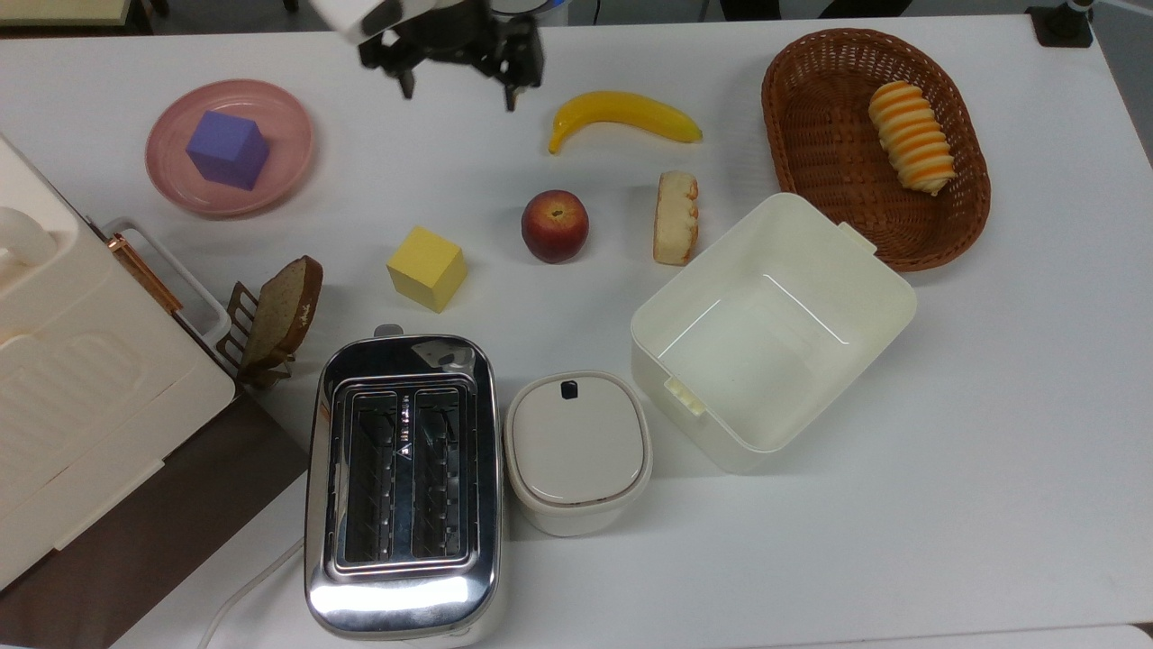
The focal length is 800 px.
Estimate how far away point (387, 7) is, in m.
0.520
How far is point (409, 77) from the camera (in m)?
0.701
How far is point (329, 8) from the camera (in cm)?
51.5
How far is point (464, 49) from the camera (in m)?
0.625
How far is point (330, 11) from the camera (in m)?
0.515
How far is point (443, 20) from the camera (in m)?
0.566
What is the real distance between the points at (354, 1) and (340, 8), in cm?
1.0
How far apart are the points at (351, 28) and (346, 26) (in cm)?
0.5
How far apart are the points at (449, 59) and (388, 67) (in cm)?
5.7
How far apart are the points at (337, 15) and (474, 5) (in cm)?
10.3
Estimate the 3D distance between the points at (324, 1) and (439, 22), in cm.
8.4
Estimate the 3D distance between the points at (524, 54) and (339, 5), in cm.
16.2
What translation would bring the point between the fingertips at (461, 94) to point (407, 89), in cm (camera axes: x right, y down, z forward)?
-4.5, 0.1, -1.6
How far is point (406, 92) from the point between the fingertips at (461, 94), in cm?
4.8
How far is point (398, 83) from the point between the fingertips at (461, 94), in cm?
5.5
